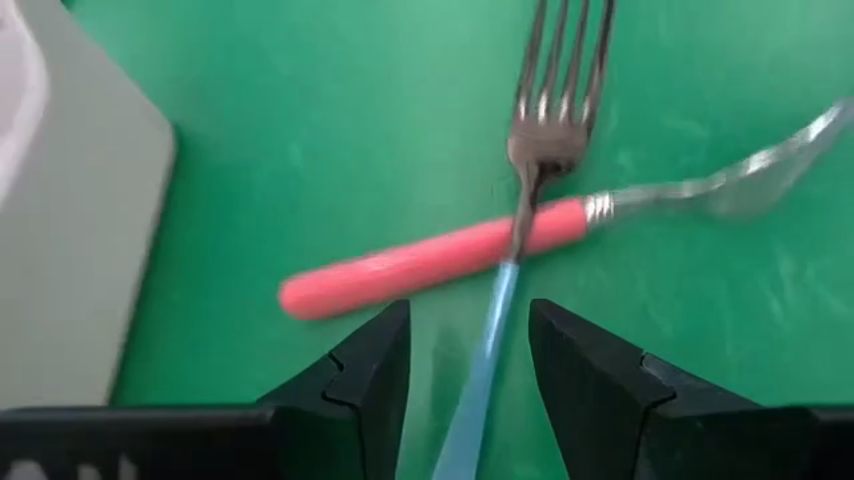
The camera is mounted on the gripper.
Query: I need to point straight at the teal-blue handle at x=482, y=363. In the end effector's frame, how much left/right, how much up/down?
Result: 0.005m to the right, then 0.022m down
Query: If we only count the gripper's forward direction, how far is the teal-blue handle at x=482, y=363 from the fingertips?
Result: 0.013m
